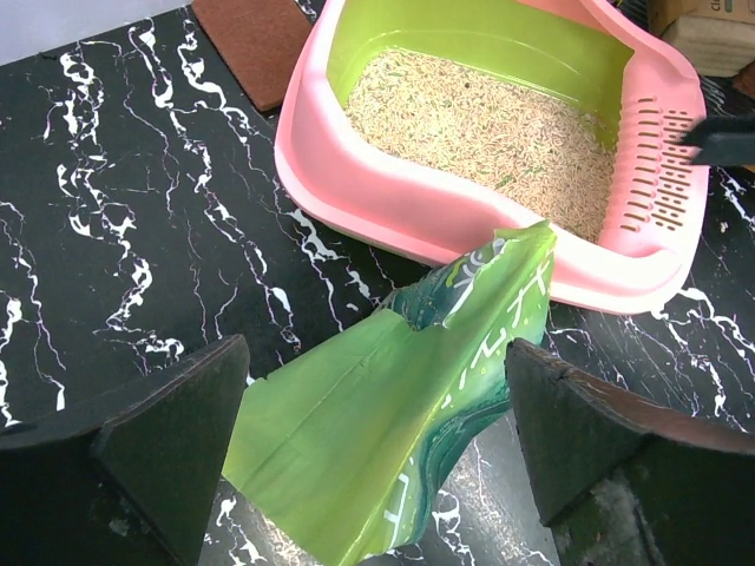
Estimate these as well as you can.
Distance from the fingertips to the box located at (354, 189): 20.4 centimetres.
The approach depth from the fingertips to the green bag located at (389, 413) is about 1.3 centimetres.
The side offset from the fingertips to the green bag located at (389, 413) works out to 0.7 centimetres right.
